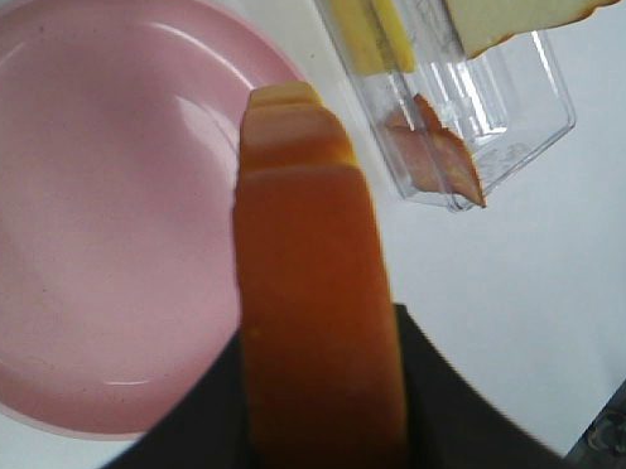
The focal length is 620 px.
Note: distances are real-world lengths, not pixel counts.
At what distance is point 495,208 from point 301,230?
40.2 centimetres

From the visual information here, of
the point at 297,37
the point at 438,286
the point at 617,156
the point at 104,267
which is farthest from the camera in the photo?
the point at 617,156

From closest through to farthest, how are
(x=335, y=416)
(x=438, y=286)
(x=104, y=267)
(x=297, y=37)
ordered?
(x=335, y=416)
(x=104, y=267)
(x=297, y=37)
(x=438, y=286)

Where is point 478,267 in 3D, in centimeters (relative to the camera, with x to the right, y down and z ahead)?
(11.8, 2.4, 44.7)

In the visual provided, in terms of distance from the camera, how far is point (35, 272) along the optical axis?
0.284 metres

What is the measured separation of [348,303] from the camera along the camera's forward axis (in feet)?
0.245

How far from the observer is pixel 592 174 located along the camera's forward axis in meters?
0.518

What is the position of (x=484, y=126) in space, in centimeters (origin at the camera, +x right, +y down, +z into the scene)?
(12.3, -7.8, 44.3)

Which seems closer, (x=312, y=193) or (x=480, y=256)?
(x=312, y=193)

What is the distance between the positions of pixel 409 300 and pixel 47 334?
221 millimetres

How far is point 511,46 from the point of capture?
0.429 metres

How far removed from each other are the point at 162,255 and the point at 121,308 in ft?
0.102

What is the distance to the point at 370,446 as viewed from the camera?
0.074 m

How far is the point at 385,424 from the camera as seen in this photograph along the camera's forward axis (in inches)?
2.92

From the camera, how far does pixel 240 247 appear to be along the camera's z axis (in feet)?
0.250

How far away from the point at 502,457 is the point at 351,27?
1.046 feet

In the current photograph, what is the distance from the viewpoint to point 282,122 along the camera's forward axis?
10.3 cm

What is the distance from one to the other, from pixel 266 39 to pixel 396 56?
7.0 cm

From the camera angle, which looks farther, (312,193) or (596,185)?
(596,185)

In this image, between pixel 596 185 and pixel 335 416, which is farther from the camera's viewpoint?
pixel 596 185

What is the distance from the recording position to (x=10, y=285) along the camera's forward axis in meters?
0.277

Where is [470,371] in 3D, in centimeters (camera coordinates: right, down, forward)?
(11.0, 9.5, 44.4)

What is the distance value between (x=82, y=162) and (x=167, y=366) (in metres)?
0.106
